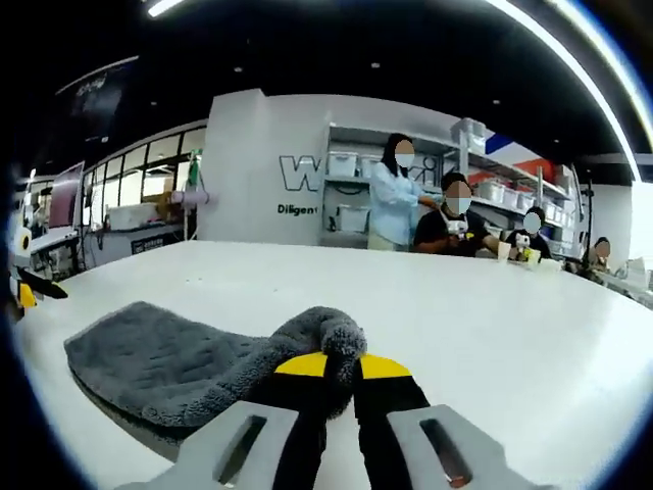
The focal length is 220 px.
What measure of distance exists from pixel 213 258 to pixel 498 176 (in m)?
3.746

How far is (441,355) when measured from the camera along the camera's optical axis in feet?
0.795

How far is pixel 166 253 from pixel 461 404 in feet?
3.215

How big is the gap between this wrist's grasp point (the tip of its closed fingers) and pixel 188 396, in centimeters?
14.1

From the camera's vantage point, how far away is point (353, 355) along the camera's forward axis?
107 mm

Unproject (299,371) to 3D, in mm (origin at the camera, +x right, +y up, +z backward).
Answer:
(-18, -52, -87)

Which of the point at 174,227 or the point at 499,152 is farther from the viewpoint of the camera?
the point at 499,152

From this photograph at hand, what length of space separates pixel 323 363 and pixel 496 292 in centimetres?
59.6

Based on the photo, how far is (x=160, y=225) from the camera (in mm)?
1846

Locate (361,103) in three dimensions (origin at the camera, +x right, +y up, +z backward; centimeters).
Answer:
(31.3, 203.5, -236.3)

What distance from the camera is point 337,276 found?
0.575m

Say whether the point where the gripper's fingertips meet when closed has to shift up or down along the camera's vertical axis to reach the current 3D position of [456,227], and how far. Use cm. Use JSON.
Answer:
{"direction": "up", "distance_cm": 23.8}

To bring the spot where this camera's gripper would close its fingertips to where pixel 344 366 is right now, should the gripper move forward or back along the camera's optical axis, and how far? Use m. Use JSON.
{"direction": "back", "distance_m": 0.025}

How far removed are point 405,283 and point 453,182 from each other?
3.915 feet

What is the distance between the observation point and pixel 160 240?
6.060ft

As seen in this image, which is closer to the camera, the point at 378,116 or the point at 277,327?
the point at 277,327

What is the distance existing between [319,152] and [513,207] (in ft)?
8.791

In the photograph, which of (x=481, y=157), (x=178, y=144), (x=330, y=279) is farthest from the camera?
(x=178, y=144)

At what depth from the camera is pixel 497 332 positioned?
0.285 m

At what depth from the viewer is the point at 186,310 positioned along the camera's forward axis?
0.985 feet

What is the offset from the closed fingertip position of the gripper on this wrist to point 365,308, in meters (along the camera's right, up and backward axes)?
(0.039, -0.042, -0.261)

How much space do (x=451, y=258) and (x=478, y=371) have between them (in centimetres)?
83.9

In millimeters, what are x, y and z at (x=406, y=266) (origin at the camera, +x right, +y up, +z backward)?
(238, -39, -729)

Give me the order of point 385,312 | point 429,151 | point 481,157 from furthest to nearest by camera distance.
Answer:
1. point 429,151
2. point 481,157
3. point 385,312

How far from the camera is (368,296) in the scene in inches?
17.70

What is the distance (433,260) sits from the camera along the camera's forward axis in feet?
2.860

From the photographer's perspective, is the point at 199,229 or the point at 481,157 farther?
the point at 199,229
